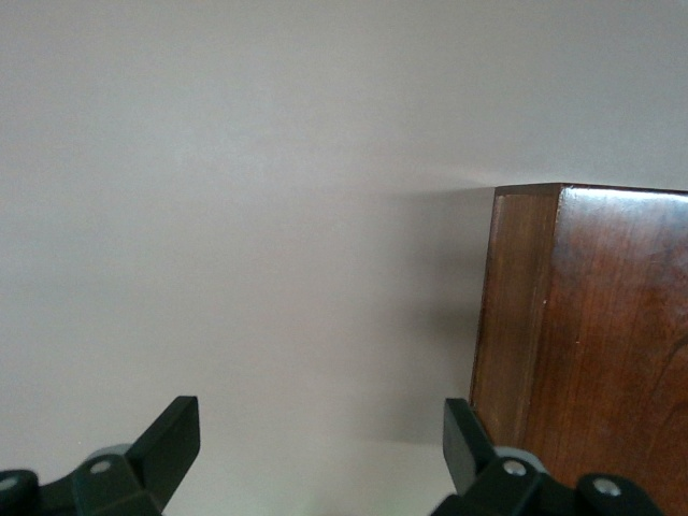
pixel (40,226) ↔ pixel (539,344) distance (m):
0.72
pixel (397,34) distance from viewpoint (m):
0.57
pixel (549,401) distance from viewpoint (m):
0.42
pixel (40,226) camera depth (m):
0.64
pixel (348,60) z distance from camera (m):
0.58
